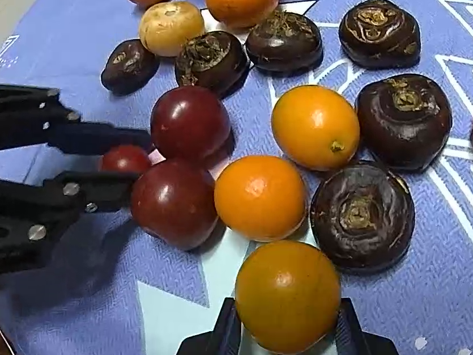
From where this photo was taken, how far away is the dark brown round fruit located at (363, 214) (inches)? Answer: From where the picture was taken, the dark brown round fruit located at (363, 214) is about 4.9 in away.
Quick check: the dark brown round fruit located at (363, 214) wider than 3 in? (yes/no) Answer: no
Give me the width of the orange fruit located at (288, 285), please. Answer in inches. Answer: The width across the orange fruit located at (288, 285) works out to 1.4 in.
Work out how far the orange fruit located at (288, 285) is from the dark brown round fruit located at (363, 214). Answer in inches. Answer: The segment joining the orange fruit located at (288, 285) and the dark brown round fruit located at (363, 214) has a length of 1.6 in.
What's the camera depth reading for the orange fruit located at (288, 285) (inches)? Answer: The range from the camera to the orange fruit located at (288, 285) is 4.0 in.
